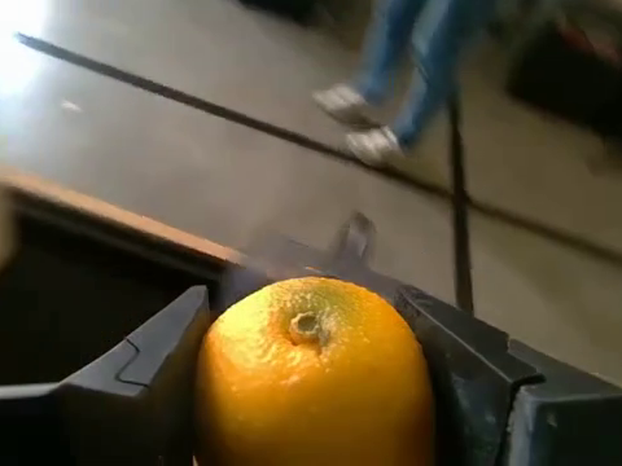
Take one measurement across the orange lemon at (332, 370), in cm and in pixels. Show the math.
True size ≈ 4.4 cm
Endpoints: (197, 370), (428, 370)
Size in the image = 428 − 197 = 231 px
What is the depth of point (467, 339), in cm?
7.5
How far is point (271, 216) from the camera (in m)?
1.51
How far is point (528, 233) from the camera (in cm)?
187.0
